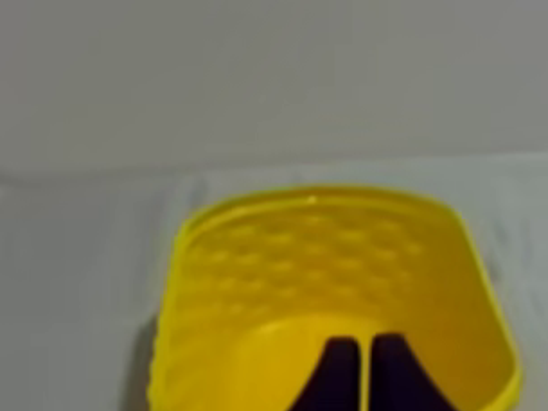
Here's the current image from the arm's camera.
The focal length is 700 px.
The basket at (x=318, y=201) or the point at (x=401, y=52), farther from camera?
The point at (x=401, y=52).
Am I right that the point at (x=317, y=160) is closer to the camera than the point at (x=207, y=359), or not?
No.
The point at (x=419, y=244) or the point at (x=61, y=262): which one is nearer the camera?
The point at (x=419, y=244).
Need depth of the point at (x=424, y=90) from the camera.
70.5 centimeters.
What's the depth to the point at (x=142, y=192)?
71.4 centimeters.
